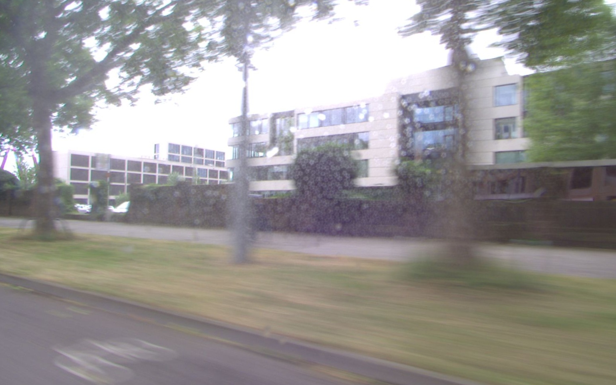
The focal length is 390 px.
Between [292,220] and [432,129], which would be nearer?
[292,220]

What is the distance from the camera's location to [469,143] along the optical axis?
241 inches

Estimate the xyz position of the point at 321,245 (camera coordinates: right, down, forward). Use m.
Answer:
(0.47, 1.72, 13.42)

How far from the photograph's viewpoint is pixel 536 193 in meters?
12.9

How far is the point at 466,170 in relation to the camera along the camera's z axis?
609 centimetres

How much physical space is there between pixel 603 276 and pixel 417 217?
25.8ft

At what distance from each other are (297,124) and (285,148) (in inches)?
166

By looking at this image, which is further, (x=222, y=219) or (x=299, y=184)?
(x=222, y=219)

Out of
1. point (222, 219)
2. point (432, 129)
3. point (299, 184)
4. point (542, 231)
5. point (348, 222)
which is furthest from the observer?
point (432, 129)

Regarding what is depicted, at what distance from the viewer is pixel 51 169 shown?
46.2 feet

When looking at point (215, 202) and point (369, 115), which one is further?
point (369, 115)

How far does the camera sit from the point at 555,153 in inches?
891

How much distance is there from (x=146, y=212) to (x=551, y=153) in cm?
2529

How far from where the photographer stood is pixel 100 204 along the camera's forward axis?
94.2ft

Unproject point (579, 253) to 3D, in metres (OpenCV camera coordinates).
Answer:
(7.87, 1.70, 11.05)

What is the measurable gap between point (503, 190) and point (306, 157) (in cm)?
843

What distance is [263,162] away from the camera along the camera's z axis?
214ft

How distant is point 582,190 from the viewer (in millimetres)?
13192

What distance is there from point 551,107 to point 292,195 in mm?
16103

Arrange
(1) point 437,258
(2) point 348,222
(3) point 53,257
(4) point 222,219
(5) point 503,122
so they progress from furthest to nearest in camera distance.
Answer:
(5) point 503,122 → (4) point 222,219 → (2) point 348,222 → (3) point 53,257 → (1) point 437,258

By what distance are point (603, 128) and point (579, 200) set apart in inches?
385

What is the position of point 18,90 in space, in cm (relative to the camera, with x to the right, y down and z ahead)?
(-1695, -574, 2377)

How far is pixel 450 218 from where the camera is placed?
6119mm
